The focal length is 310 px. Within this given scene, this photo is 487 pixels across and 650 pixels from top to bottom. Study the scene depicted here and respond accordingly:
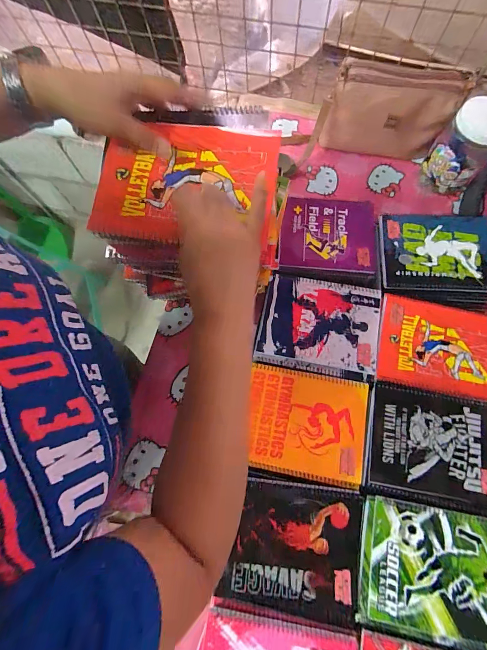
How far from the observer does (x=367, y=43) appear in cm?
59.0

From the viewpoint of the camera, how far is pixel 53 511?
0.658 feet

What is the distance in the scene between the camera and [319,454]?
49.2cm

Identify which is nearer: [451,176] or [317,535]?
[317,535]

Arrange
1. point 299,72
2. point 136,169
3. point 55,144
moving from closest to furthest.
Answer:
point 136,169
point 299,72
point 55,144

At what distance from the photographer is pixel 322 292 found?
0.551m

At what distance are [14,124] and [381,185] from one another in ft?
2.132

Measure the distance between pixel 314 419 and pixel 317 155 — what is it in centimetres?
57.5

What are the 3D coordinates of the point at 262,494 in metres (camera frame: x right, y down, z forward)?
(0.029, 0.249, 0.478)

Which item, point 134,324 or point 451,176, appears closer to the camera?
point 451,176

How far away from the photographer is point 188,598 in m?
0.258

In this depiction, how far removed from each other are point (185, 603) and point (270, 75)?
3.047 ft

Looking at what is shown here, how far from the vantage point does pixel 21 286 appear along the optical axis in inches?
9.93

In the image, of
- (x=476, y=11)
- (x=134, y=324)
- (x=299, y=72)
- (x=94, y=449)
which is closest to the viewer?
(x=94, y=449)

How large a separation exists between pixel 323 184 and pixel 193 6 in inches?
17.44

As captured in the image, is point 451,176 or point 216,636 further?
point 451,176

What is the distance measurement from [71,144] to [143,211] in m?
0.909

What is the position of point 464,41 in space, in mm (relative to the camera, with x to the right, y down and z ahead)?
(422, -541, 547)

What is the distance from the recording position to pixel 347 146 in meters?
0.679

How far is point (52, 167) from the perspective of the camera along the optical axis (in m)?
1.143

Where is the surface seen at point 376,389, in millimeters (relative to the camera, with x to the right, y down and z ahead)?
(219, 104, 511)

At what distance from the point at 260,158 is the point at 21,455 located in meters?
0.339

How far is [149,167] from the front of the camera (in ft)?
1.172
